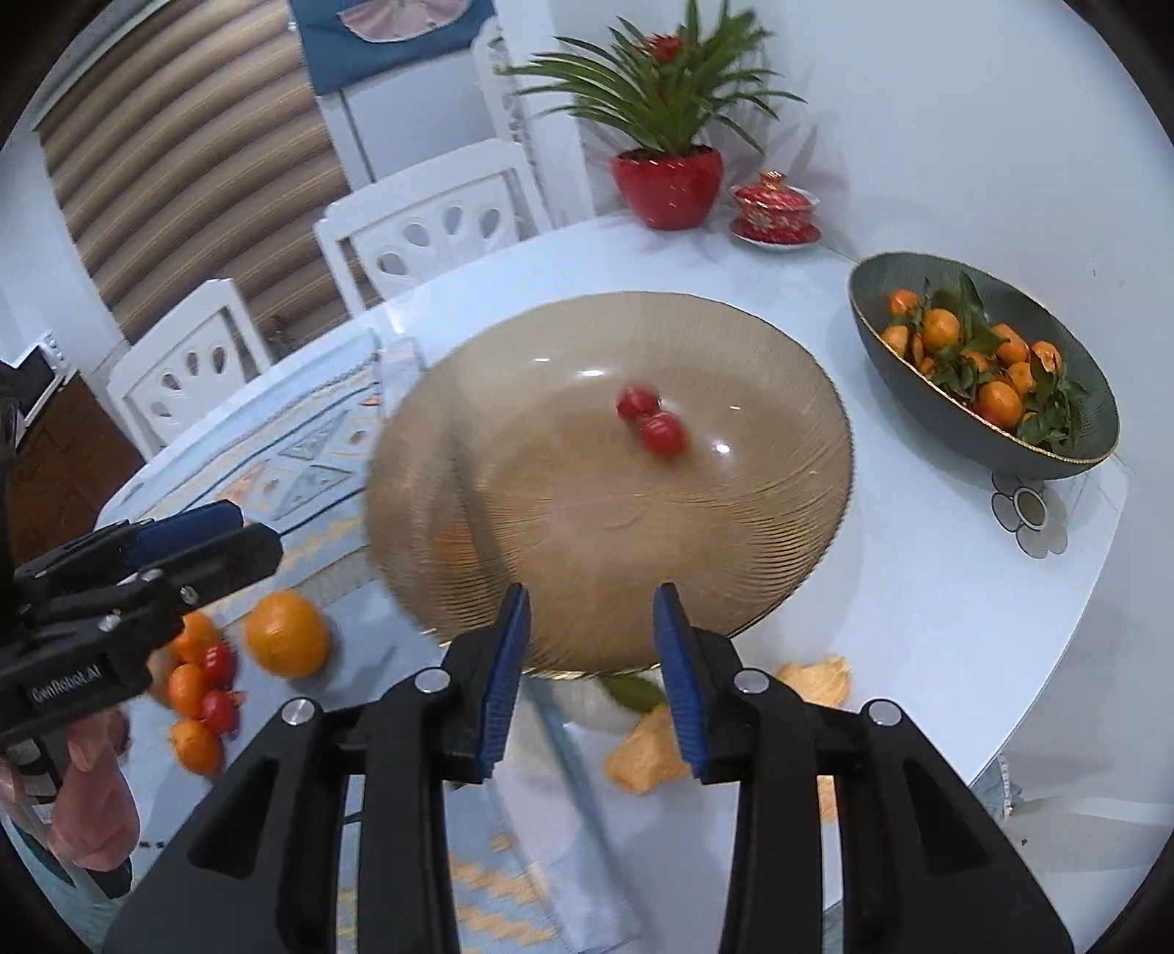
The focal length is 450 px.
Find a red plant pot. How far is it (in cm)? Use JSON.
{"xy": [670, 194], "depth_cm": 50.1}
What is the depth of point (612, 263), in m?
0.519
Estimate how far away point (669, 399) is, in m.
0.311
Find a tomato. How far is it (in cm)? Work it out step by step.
Location: (662, 432)
Endpoints: (651, 417), (677, 454)
Apparent size = √((677 - 651)² + (454 - 417)²) = 45 px
Real size ≈ 2.9 cm
Distance from the camera = focal length × real size / apparent size = 450 × 2.9 / 45 = 29.0 cm
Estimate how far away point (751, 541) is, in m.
0.233
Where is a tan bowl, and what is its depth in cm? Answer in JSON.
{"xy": [507, 468], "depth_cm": 31.4}
